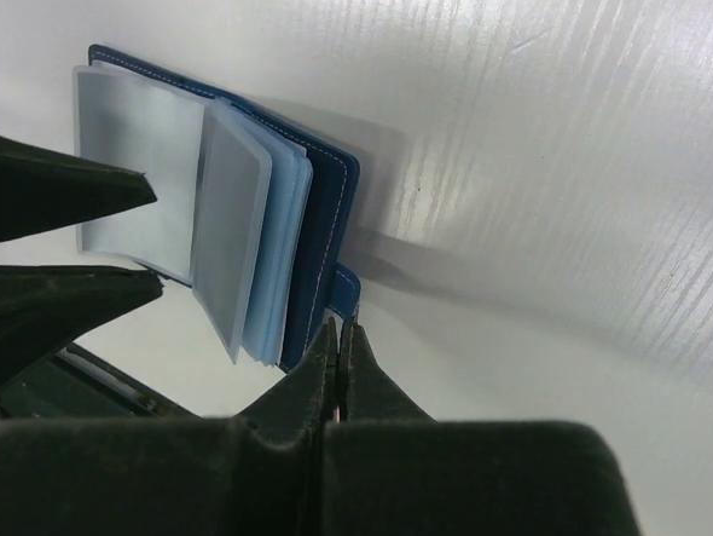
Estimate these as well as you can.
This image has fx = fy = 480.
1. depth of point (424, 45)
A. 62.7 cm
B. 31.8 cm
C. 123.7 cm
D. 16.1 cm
D
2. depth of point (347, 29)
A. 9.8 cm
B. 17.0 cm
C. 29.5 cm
B
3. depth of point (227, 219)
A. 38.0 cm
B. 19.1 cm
B
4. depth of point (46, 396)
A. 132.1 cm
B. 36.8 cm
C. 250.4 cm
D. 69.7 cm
B
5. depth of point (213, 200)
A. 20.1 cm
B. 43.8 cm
A
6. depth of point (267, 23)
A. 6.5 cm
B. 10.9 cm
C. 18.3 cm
C
